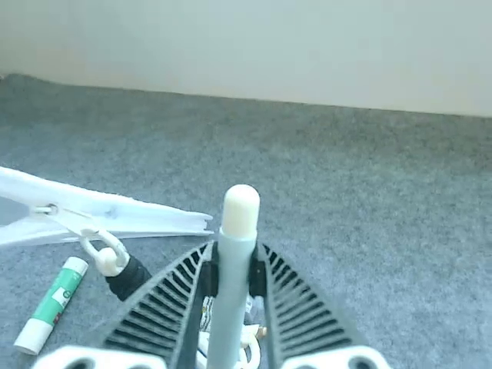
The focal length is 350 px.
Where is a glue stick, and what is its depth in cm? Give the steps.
Position in the image: (29, 342)
Opposite edges: (42, 300), (62, 312)
Size in pixels = sqrt((62 - 42)^2 + (312 - 300)^2) = 23 px
Actual size ≈ 1.9 cm
Distance from the camera = focal length * actual size / size in pixels = 350 * 1.9 / 23 = 28.9 cm
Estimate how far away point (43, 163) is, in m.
0.468
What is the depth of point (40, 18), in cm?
54.6
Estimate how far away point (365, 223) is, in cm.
33.8
